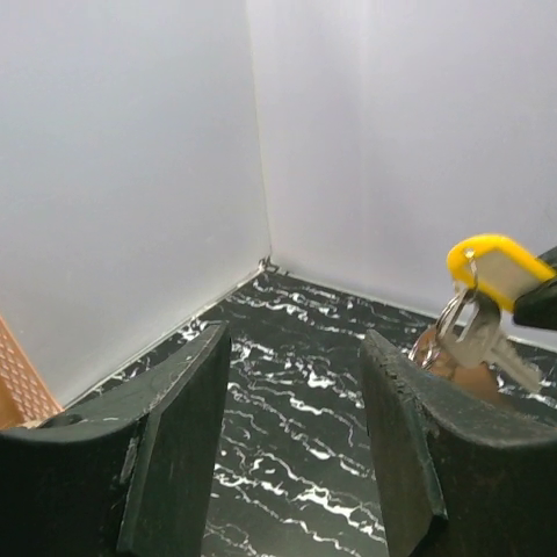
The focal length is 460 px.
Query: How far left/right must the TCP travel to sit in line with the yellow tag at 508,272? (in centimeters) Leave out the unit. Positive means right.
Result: 6.8
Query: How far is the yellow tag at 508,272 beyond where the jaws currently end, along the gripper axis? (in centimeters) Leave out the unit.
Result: 1.3
